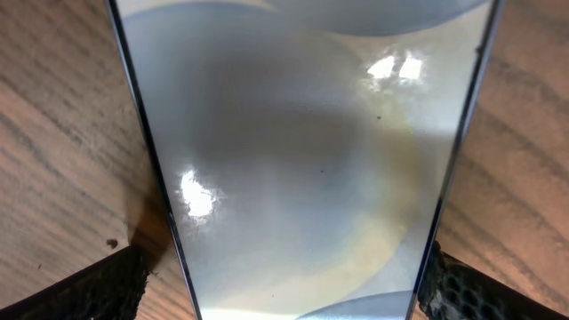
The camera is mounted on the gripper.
Query: What's the z-distance of the point at column 520, row 188 from the camera, in cm? Digits only.
Result: 8.6
Query: If I drew a straight line from the point at column 284, row 271 to the point at column 106, row 167, how long would it be, in cm? Digits only.
Result: 6.1
Query: I'd like the distance from the camera to the point at column 64, row 109. Report lengths in cm. Digits only.
Result: 7.2
